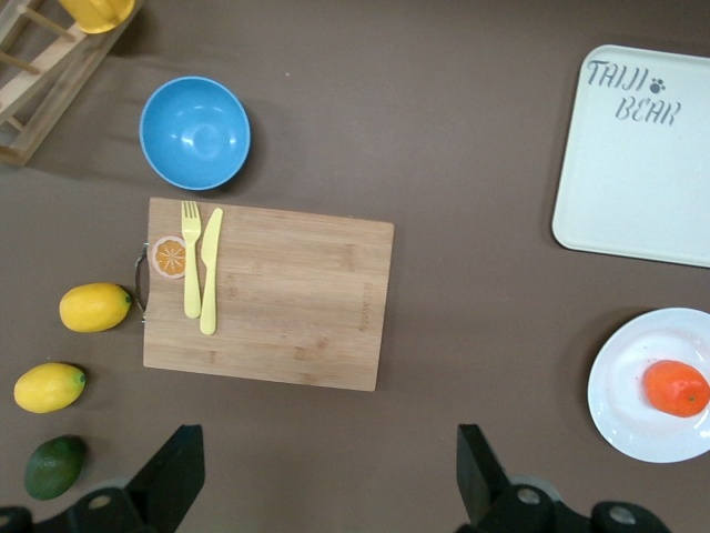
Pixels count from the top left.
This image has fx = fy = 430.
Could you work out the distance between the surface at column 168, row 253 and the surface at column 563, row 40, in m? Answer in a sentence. The Euclidean distance from the surface at column 168, row 253 to the surface at column 563, row 40 measures 0.593 m.
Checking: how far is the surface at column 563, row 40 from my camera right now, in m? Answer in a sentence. The surface at column 563, row 40 lies at roughly 0.557 m from the camera.
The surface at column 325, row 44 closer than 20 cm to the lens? No.
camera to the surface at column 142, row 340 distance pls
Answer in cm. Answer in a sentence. Looking through the camera, the surface at column 142, row 340 is about 60.6 cm away.
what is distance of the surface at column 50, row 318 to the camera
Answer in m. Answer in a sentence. In camera coordinates, the surface at column 50, row 318 has a depth of 0.603 m.
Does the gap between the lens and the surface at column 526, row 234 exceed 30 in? No.
